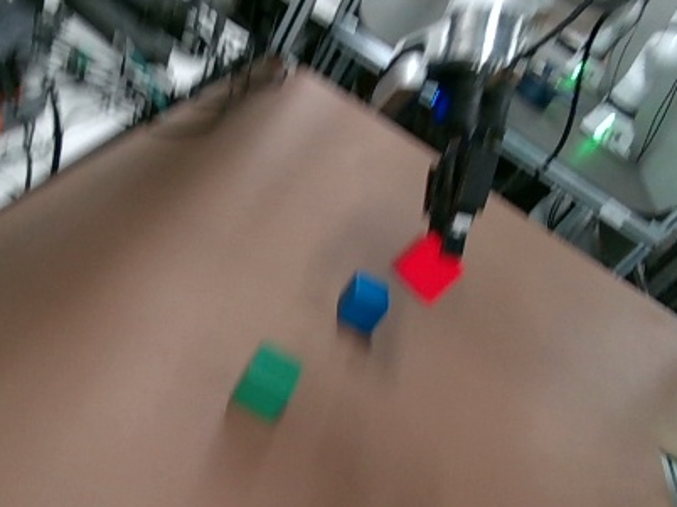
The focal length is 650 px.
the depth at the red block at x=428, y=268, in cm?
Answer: 62.5 centimetres
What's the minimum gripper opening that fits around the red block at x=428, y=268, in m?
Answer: 0.055 metres
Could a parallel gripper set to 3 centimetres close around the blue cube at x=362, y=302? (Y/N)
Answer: N
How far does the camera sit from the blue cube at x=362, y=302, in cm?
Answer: 81.3 centimetres
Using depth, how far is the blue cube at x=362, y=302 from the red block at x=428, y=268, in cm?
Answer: 19.3 centimetres
